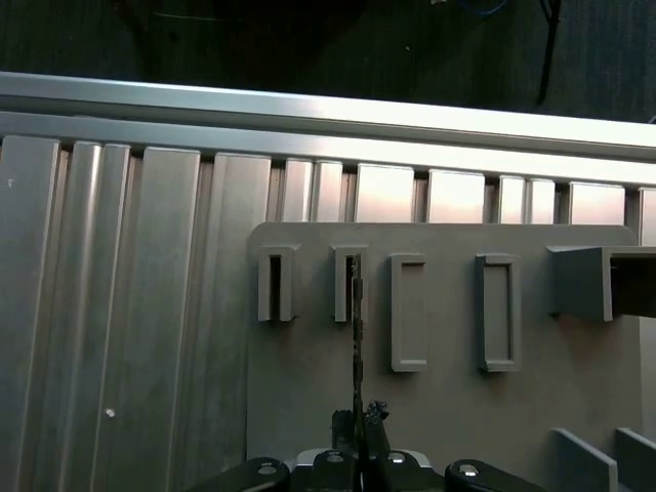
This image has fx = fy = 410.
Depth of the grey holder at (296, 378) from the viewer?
Around 21.0 cm.

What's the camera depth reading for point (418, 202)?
22.4 cm or so.

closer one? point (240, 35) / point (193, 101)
It's point (193, 101).

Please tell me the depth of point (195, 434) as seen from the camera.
Point (195, 434) sits about 21.4 cm away.

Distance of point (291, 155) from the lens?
Looks like 22.2 cm.

